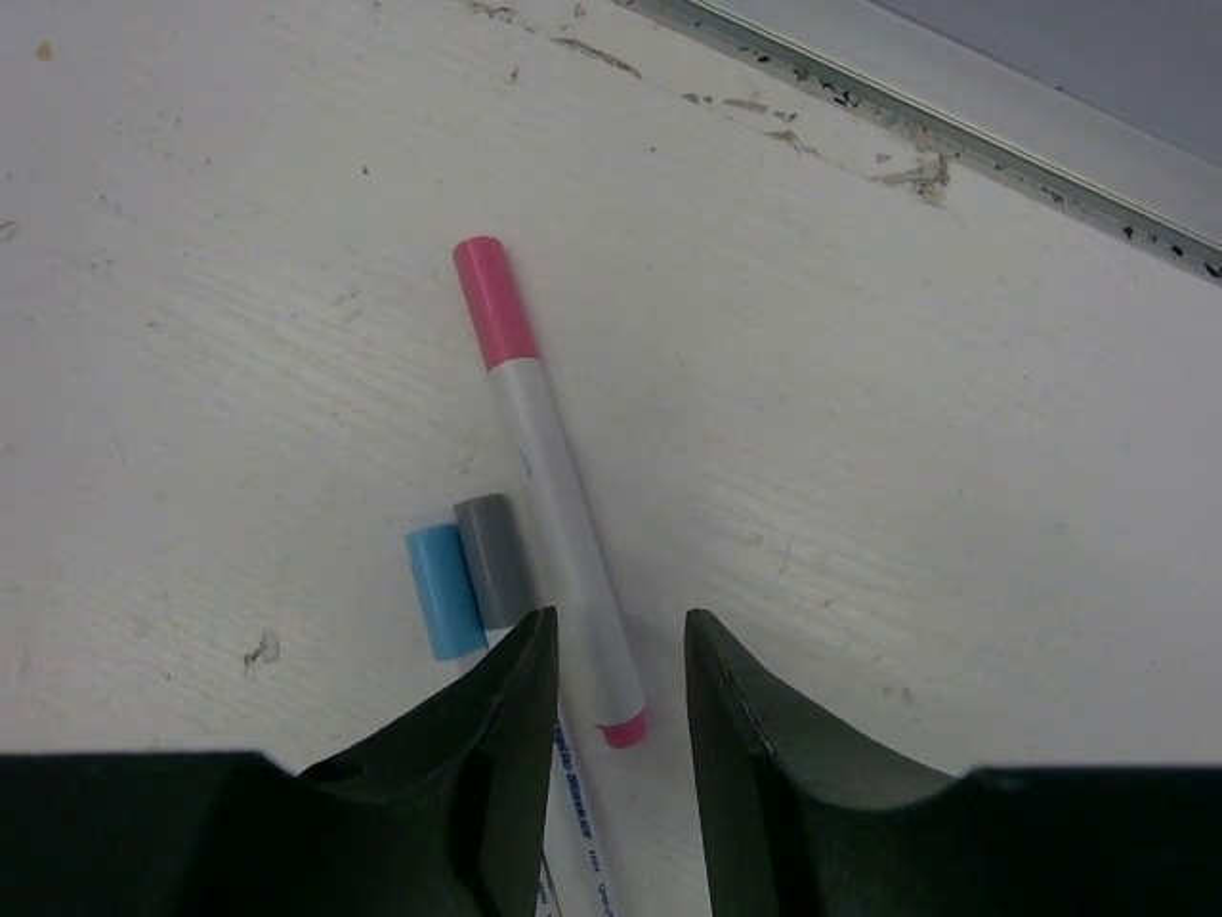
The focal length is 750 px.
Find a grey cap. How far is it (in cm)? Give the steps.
Location: (487, 560)
Edges: (469, 568), (524, 554)
Apparent size = sqrt((524 - 469)^2 + (568 - 554)^2) = 57 px
True size: about 1.3 cm
Distance from the camera = focal length * true size / apparent size = 750 * 1.3 / 57 = 17.1 cm
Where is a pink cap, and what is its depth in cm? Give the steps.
Location: (484, 297)
Edges: (474, 237), (513, 361)
Apparent size = sqrt((513 - 474)^2 + (361 - 237)^2) = 130 px
True size: about 3.0 cm
Distance from the camera = focal length * true size / apparent size = 750 * 3.0 / 130 = 17.3 cm
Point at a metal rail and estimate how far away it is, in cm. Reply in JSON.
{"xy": [993, 115], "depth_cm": 18.2}
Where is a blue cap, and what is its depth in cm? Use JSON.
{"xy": [443, 593], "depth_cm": 17.1}
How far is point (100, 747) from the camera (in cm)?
17.9
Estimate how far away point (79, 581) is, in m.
0.179
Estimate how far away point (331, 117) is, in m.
0.181
